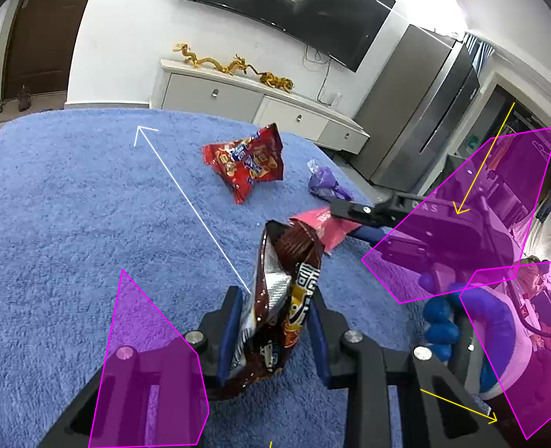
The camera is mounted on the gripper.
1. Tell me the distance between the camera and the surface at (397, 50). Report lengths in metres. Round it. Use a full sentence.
The surface at (397, 50) appears at a camera distance of 1.60 meters.
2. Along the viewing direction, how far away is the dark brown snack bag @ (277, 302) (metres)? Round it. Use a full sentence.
The dark brown snack bag @ (277, 302) is at a depth of 0.10 meters.
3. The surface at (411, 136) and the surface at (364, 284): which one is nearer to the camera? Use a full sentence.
Comparing how far the surface at (411, 136) and the surface at (364, 284) are from the camera, the nearer is the surface at (364, 284).
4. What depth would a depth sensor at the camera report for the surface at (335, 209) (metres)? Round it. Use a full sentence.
The surface at (335, 209) appears at a camera distance of 0.22 meters.
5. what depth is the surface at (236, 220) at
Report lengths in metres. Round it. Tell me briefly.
The surface at (236, 220) sits 0.21 meters from the camera.
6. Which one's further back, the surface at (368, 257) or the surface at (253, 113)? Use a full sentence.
Between the surface at (368, 257) and the surface at (253, 113), the more distant from the lens is the surface at (253, 113).
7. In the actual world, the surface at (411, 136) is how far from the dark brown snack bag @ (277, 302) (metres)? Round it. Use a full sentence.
The distance from the surface at (411, 136) to the dark brown snack bag @ (277, 302) is 2.21 meters.
